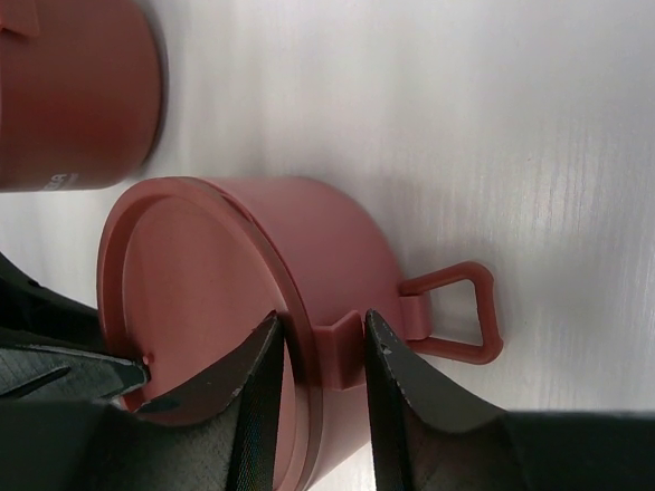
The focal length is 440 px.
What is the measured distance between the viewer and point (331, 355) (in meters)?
0.13

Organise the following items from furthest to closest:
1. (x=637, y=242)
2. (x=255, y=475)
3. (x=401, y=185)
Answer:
(x=401, y=185) > (x=637, y=242) > (x=255, y=475)

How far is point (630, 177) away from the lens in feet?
0.43

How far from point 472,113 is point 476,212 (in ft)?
0.12

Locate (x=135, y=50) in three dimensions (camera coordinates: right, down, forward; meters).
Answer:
(-0.113, -0.114, 0.259)

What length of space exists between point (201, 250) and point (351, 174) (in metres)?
0.07

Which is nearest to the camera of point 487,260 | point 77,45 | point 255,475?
point 255,475

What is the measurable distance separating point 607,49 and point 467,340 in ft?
0.36

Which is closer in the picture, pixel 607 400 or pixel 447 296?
pixel 607 400

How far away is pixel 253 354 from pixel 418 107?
0.12 meters

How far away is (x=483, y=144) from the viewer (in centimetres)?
15.9

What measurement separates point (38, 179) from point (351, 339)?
219 mm

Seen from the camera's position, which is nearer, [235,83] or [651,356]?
[651,356]

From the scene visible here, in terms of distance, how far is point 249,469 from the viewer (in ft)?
0.23

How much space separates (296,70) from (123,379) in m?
0.17

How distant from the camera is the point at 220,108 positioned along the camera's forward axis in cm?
25.3

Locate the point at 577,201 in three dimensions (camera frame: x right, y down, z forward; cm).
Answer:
(8.2, -1.5, 14.2)

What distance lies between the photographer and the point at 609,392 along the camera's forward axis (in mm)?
141

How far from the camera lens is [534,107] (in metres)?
0.15

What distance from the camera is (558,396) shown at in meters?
0.15

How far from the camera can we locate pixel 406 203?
0.18 meters

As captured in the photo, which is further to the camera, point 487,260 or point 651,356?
point 487,260

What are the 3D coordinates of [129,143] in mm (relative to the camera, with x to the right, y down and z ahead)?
(-123, -63, 273)
